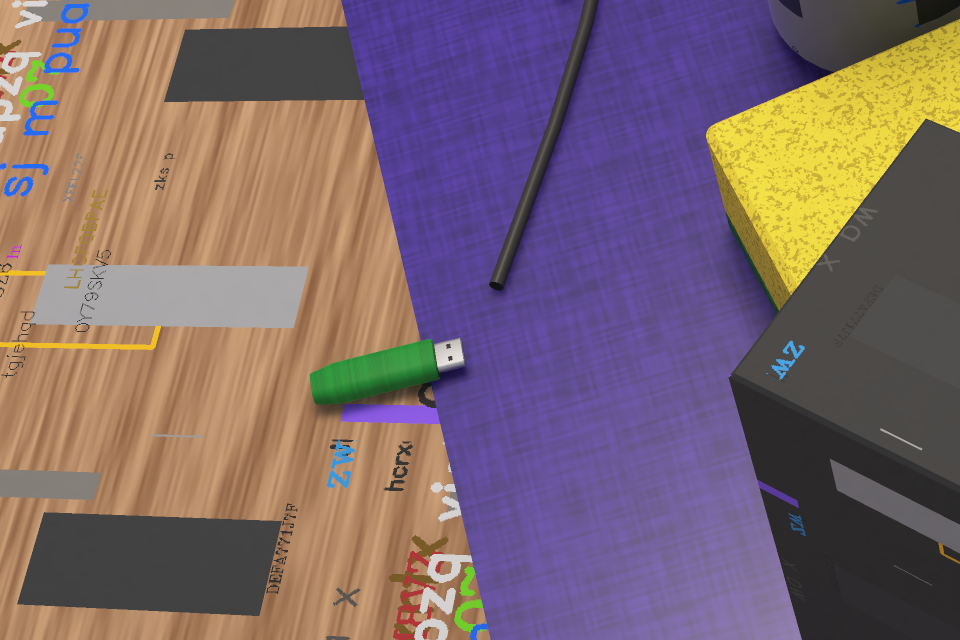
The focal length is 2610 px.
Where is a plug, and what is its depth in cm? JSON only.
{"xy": [385, 371], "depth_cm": 63.2}
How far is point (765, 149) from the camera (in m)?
0.60
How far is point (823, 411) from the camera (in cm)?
42.6
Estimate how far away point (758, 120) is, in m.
0.61
